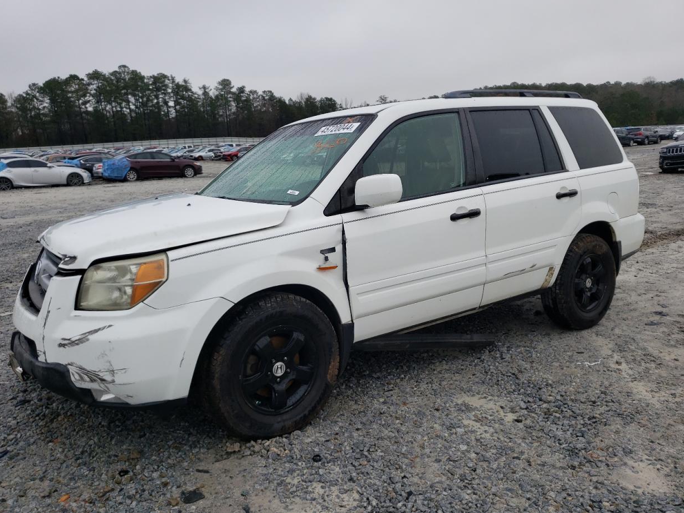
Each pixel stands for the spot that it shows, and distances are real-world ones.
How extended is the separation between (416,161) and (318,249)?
1.00 metres

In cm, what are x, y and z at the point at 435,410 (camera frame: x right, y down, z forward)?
(58, 95, 335)

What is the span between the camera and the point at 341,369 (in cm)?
327

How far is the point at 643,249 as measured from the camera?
752 centimetres

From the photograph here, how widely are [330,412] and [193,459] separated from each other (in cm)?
87

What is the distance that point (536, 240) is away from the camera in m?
4.02

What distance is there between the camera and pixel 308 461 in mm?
2851

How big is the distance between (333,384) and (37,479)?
5.27ft

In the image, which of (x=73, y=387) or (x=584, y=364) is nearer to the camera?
(x=73, y=387)

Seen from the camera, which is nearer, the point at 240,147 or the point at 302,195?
the point at 302,195

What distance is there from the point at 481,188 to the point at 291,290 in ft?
5.10

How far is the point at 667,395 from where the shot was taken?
3471 mm

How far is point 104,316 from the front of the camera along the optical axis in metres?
2.53

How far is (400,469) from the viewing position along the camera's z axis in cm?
275

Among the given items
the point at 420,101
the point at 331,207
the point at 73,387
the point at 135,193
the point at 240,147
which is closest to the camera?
the point at 73,387

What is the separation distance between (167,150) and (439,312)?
56.2 metres

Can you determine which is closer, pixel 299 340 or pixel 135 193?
pixel 299 340

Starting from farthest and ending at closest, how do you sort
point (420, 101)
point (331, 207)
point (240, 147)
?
point (240, 147)
point (420, 101)
point (331, 207)

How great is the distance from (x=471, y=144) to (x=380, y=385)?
1.79m

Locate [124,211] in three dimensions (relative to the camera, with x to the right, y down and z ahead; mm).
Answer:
(-1329, -276, 3291)

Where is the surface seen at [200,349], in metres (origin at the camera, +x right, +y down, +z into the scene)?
(-0.70, 0.46, 2.69)

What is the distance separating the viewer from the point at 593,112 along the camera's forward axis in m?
4.73

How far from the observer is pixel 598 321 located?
466cm
